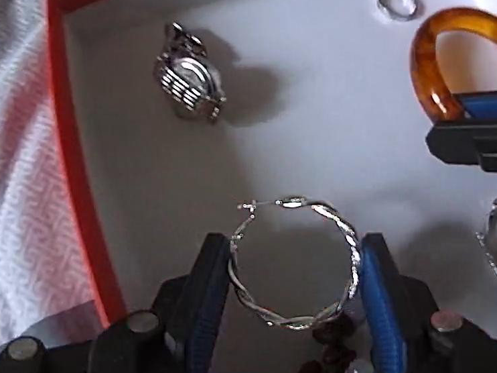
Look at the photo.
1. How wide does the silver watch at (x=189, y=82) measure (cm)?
2.1 centimetres
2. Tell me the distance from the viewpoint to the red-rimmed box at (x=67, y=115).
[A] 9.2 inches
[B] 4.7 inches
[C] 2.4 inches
B
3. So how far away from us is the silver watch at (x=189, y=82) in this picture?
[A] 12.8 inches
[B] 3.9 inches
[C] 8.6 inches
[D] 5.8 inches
D
